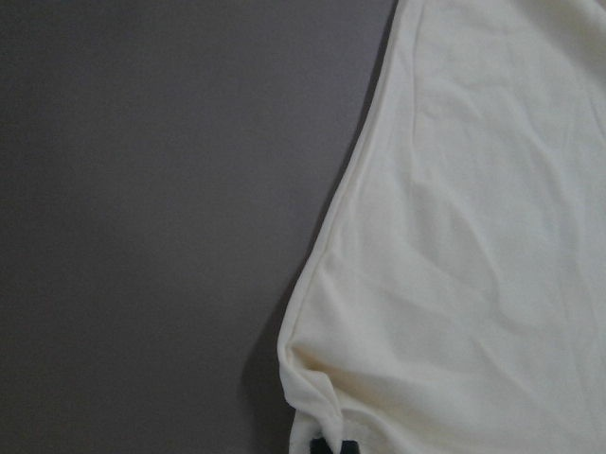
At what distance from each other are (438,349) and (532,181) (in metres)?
0.090

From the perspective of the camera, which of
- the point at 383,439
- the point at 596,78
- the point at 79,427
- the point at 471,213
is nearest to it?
the point at 79,427

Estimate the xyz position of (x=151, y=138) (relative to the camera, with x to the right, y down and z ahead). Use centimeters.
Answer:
(-5.5, -3.3, 16.1)

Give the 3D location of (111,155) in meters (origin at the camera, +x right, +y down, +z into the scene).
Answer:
(-0.068, -0.026, 0.157)

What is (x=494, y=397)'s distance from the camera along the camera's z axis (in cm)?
18.4

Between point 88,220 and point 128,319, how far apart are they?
37 millimetres

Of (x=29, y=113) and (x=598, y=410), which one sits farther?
(x=598, y=410)

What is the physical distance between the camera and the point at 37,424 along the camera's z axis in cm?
14.2

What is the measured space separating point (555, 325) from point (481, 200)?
0.066m

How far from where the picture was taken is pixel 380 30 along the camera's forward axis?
19.1cm

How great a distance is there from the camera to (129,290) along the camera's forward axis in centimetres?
15.4

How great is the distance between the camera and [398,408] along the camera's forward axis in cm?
17.1

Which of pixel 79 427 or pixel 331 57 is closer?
pixel 79 427

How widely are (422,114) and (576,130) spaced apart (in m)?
0.083

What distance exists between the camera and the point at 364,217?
178 mm

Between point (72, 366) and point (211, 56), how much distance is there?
12.3cm

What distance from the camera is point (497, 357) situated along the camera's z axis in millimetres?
187

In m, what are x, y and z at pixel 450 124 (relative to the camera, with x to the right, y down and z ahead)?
(0.065, -0.047, 0.194)

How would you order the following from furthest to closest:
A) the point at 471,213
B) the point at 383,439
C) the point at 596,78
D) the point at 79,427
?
the point at 596,78, the point at 471,213, the point at 383,439, the point at 79,427

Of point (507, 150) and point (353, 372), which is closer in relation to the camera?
point (353, 372)

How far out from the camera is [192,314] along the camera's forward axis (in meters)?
0.158

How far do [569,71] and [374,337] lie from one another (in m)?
0.163

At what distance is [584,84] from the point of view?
21.6 cm
